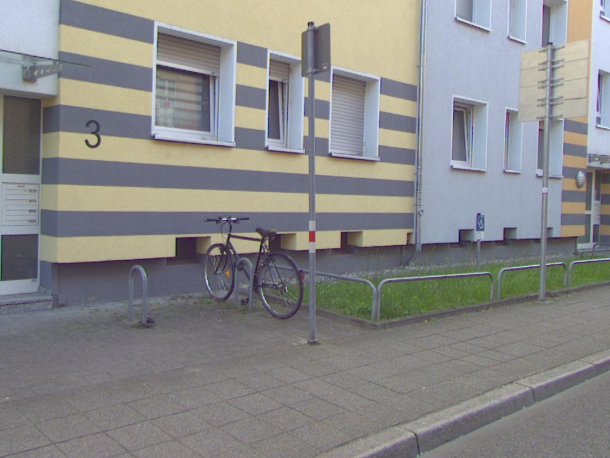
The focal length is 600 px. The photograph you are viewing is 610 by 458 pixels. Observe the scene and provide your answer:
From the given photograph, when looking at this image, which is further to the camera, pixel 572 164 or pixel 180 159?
pixel 572 164

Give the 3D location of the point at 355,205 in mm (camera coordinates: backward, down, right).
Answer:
(-9989, -372, 803)

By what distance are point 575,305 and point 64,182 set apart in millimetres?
6688

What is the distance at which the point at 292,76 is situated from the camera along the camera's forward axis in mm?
9095

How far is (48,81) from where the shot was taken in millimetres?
6183

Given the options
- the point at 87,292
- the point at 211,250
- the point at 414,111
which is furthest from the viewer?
the point at 414,111

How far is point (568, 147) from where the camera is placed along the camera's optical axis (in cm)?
1501

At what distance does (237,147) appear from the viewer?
8.08 metres

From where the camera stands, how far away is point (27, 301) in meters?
6.14

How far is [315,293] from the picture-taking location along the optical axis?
24.9 ft

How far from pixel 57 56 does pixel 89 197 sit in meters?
1.51

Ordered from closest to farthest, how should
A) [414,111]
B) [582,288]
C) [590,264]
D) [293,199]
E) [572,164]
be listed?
[293,199] < [582,288] < [414,111] < [590,264] < [572,164]

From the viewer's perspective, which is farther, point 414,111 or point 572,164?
point 572,164

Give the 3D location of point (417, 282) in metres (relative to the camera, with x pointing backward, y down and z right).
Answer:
(-8.43, 0.70, 1.50)

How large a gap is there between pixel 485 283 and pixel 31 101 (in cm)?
667

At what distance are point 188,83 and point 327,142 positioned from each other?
2.41 meters

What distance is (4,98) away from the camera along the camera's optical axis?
6.18m

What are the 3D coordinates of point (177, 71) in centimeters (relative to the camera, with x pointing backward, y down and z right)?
(-794, -205, -173)

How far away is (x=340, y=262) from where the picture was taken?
10.0m

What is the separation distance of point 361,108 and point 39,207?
18.9 ft

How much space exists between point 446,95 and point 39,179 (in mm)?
7897

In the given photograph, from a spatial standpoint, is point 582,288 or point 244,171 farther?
point 582,288

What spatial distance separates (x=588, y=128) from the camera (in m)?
15.8
